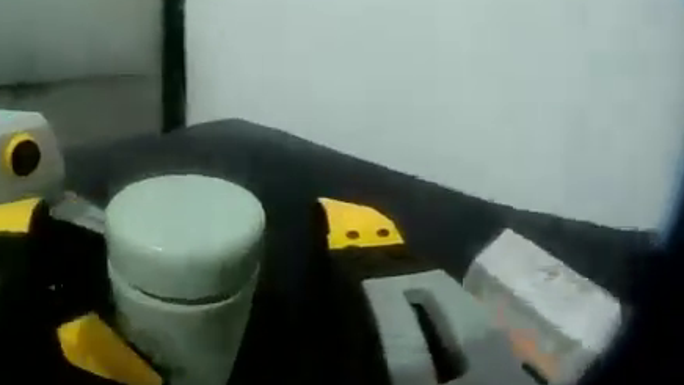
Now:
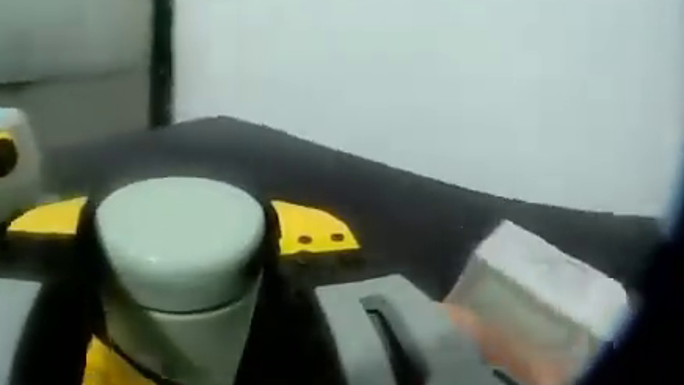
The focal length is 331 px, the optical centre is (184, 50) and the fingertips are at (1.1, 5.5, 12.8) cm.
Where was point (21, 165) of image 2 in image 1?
[43, 165]
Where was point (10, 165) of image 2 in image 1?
[33, 165]
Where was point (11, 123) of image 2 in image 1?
[33, 126]
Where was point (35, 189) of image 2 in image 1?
[56, 186]
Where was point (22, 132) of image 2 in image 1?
[44, 134]
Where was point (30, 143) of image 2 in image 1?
[52, 145]
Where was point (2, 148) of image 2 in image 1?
[25, 149]
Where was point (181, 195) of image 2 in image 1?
[188, 192]
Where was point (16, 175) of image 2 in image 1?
[38, 173]
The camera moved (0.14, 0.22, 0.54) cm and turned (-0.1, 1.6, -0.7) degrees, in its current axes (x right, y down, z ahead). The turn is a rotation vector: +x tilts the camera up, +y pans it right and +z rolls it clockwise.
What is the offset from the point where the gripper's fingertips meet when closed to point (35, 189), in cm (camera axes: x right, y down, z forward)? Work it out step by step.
Same point in image 1: (56, 186)
Lens distortion: too large to triangulate
Estimated depth ≈ 16.5 cm
Right of the camera ≈ -8.6 cm
Down from the camera ≈ 8.0 cm
From the fingertips = (right, down, depth) - fingertips = (-8.6, 8.0, 16.5) - (1.1, 5.5, 12.8) = (-9.7, 2.5, 3.7) cm
Between the fingers? no
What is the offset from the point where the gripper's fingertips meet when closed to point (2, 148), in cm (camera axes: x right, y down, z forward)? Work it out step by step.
Same point in image 1: (25, 149)
Lens distortion: significant, but it mostly cancels in the depth
With the camera's turn undone = (25, 149) rotated by (0.1, -1.6, 0.7) degrees = (12, 148)
Disparity in x = 12 - 2 = 10 px
Pixels from centre = 12 - 184 = -172 px
Depth = (focal length * move right - pixels from centre * move ahead) / disparity = (331 * 0.14 - (-172) * 0.54) / 10 = (46.34 - (-92.88)) / 10 = 139.22 / 10 = 13.9 cm
Right of the camera ≈ -8.9 cm
Down from the camera ≈ 4.8 cm
From the fingertips = (right, down, depth) - fingertips = (-8.9, 4.8, 13.9) - (1.1, 5.5, 12.8) = (-10.0, -0.7, 1.1) cm
Between the fingers? no
